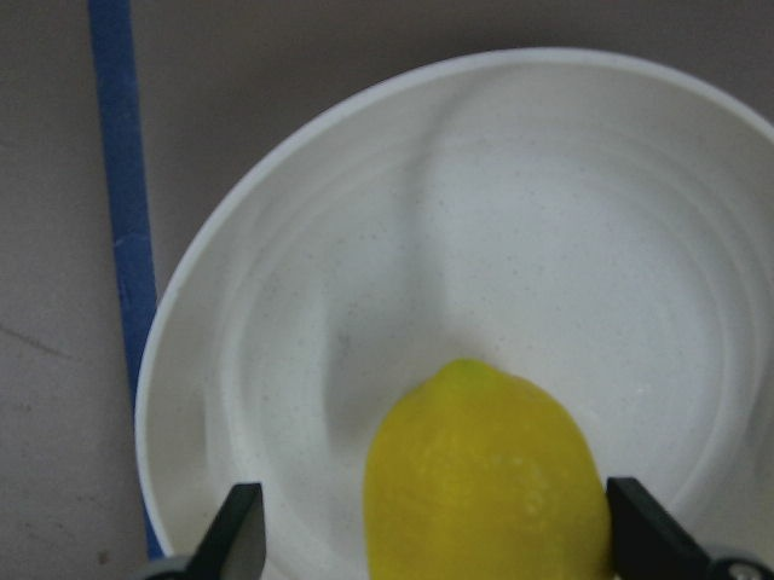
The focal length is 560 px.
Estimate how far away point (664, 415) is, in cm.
17.6
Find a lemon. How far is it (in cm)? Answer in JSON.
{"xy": [484, 483], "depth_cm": 12.4}
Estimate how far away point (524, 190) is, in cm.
15.3
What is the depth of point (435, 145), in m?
0.144
